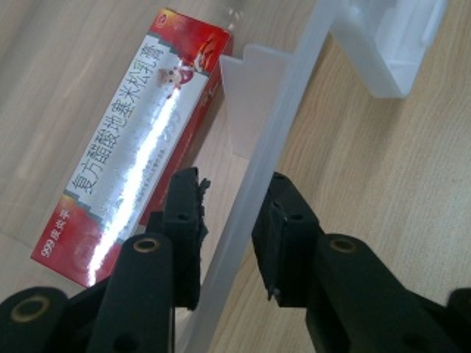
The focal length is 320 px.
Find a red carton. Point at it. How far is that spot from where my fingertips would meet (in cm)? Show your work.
Where the fingertips would meet: at (221, 197), depth ≈ 11.4 cm
Red carton: at (152, 119), depth ≈ 15.4 cm
Forward = object depth − fingertip depth = 15.4 − 11.4 = 4.0 cm
Right of the fingertips ≈ -3.0 cm
Down from the fingertips ≈ -3.5 cm
Straight-line distance = √(forward² + right² + down²) = √(4.0² + (-3.0)² + (-3.5)²) = 6.1 cm
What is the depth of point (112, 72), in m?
0.19
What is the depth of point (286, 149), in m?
0.17
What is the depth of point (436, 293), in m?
0.15
